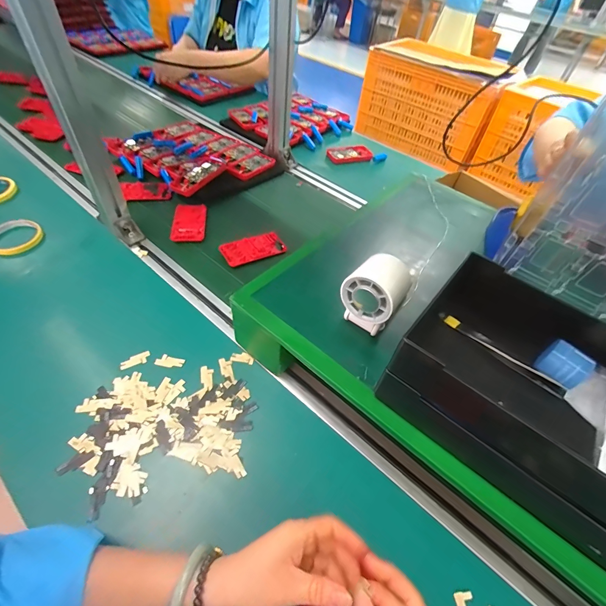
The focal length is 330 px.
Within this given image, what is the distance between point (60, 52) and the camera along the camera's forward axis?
41.2 cm

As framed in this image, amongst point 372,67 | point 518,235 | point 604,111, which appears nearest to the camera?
point 604,111

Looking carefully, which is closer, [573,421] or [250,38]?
[573,421]

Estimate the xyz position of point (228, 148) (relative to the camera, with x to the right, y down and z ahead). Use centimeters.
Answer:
(-19.0, -39.4, 84.8)

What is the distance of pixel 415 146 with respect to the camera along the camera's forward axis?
1.672 meters

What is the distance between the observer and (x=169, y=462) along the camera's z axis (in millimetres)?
404

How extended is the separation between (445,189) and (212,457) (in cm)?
63.2

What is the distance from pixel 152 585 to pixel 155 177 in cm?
73.6

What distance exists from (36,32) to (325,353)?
514 millimetres

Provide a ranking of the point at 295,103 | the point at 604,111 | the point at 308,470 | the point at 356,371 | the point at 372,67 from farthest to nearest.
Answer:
1. the point at 372,67
2. the point at 295,103
3. the point at 308,470
4. the point at 356,371
5. the point at 604,111

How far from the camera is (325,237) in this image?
1.753 ft

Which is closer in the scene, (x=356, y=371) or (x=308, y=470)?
(x=356, y=371)

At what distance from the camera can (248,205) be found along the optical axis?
2.505 feet

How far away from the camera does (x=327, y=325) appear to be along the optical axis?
0.421 m

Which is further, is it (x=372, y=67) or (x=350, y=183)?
(x=372, y=67)

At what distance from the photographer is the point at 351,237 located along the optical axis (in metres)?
0.536

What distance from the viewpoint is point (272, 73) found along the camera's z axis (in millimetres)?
713

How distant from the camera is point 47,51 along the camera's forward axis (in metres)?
0.402

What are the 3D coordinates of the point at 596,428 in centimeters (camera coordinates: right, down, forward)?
(25.2, 10.8, 28.6)

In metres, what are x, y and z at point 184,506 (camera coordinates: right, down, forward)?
(-0.132, 0.228, 0.374)

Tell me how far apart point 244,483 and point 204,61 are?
112.8 cm

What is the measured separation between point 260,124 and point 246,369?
29.66 inches

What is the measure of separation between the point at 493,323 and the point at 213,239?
1.670 feet
